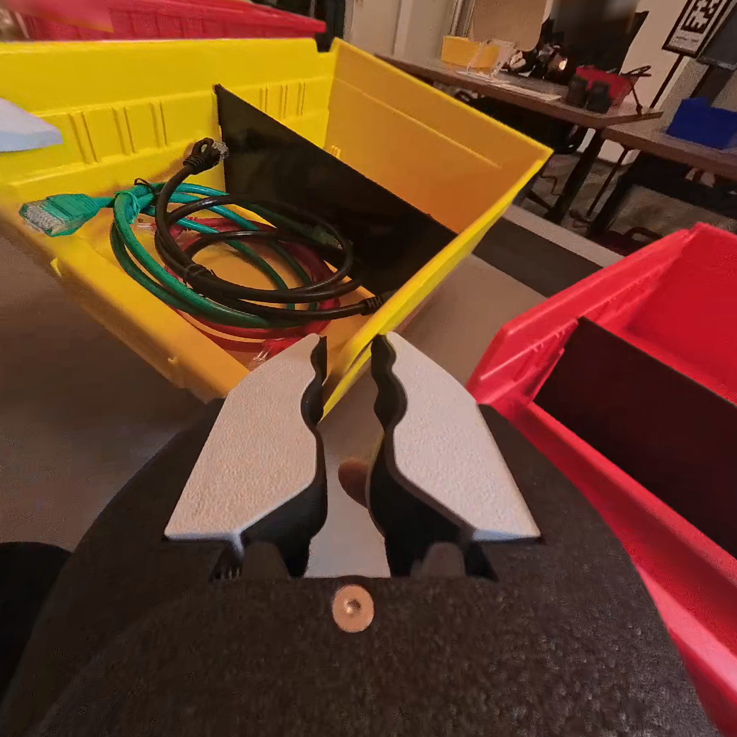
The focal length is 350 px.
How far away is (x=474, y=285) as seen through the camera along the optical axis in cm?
37.5

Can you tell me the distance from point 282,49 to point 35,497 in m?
0.33

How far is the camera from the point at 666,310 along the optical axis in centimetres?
33.0

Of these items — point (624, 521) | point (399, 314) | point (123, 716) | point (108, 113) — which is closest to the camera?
point (123, 716)

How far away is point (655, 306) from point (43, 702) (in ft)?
1.42

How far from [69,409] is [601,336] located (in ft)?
1.04

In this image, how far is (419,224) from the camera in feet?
0.69

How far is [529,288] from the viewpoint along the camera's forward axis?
1.273 feet

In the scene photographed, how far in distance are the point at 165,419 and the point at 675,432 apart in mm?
292

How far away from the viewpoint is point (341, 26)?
473.1 cm

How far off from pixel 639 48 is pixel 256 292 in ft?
15.68

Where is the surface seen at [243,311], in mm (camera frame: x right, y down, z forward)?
(-66, -30, 180)

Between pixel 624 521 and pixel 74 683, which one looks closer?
pixel 74 683

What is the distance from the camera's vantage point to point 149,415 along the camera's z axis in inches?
8.27

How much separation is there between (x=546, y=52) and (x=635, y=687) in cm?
252.6

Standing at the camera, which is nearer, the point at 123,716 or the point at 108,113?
the point at 123,716

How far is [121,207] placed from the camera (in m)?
0.18

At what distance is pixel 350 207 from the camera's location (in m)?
0.23

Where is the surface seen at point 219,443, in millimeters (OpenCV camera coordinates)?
(-35, 17, 80)

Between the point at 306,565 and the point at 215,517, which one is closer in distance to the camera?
the point at 215,517

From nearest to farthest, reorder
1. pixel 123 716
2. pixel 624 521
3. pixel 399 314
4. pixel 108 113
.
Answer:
pixel 123 716 → pixel 399 314 → pixel 108 113 → pixel 624 521

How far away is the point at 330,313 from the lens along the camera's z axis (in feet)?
0.62

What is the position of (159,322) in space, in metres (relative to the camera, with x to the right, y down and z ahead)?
(-0.089, -0.019, 0.145)
